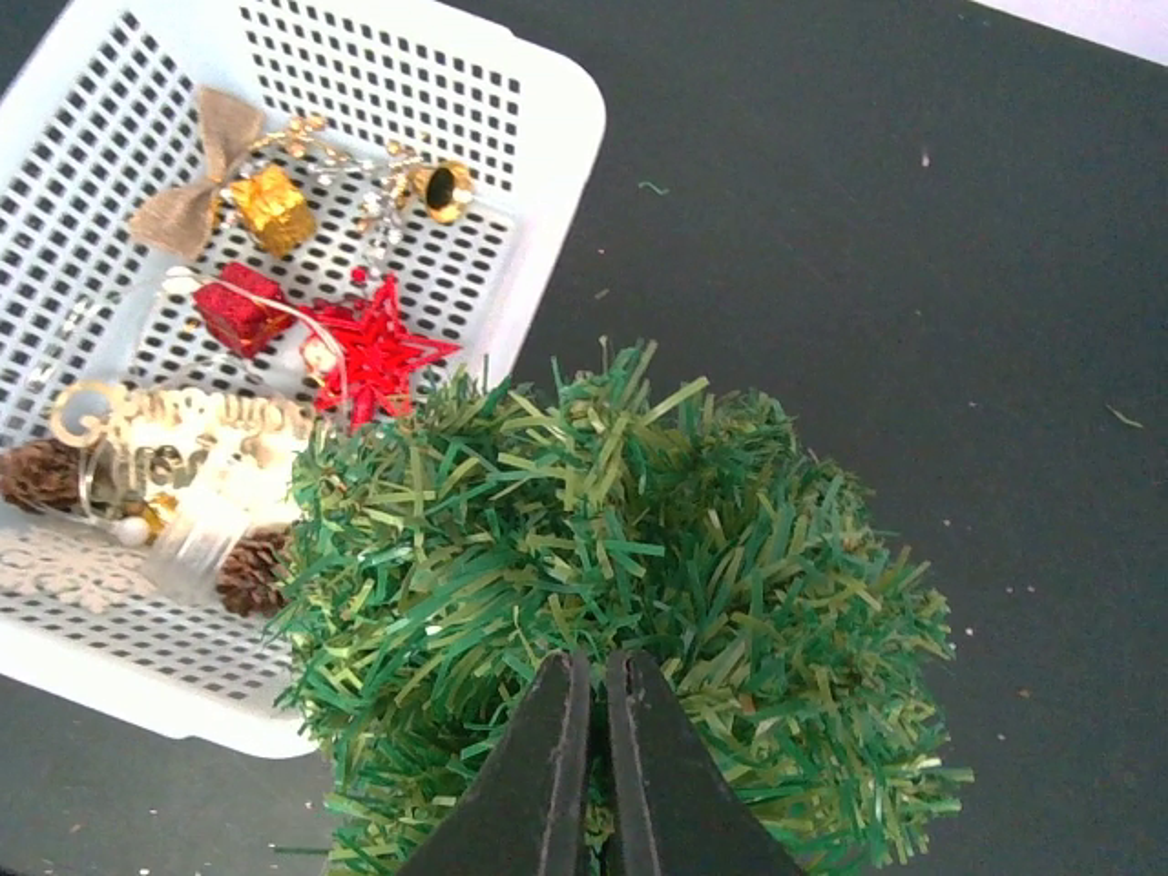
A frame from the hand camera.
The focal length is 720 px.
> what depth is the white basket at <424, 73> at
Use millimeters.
About 389mm.
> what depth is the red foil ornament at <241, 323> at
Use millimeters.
About 371mm.
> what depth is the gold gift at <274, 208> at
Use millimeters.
About 395mm.
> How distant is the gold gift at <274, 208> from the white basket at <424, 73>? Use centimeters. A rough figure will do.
About 11cm.
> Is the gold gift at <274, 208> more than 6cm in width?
No.
